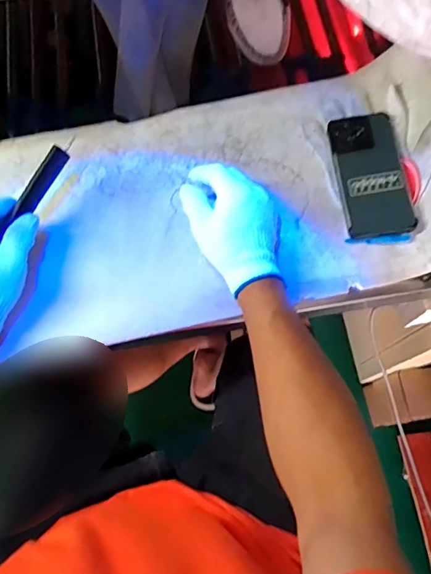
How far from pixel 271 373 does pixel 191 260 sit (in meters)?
0.176

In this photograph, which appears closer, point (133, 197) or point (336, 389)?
point (336, 389)

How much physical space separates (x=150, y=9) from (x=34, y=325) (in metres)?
0.373

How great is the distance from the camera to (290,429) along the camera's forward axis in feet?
1.437

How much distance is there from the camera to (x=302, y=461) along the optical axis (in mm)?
423

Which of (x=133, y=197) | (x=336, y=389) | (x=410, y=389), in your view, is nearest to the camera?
(x=336, y=389)

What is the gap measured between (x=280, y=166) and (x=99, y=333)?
31.0 cm

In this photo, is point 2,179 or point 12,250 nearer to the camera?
point 12,250

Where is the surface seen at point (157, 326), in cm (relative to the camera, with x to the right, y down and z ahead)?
(-6.8, 4.6, 54.1)

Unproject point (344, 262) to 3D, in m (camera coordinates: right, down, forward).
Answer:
(0.155, -0.029, 0.546)

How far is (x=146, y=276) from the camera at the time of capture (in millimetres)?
555

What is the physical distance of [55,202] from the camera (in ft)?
1.930

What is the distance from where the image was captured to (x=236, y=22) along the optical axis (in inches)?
26.79

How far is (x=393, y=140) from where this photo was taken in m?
0.568

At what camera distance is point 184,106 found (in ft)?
2.059

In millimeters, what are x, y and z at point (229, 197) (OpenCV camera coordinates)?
(15, -97, 495)

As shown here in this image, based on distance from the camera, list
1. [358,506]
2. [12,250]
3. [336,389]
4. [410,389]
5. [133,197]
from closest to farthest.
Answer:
[358,506] < [336,389] < [12,250] < [133,197] < [410,389]

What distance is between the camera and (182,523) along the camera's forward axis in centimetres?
46.3

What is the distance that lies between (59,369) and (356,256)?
0.417 metres

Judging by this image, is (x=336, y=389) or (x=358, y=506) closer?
(x=358, y=506)

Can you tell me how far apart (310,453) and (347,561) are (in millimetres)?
96

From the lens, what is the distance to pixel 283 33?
679 mm

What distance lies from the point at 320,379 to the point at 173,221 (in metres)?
0.270
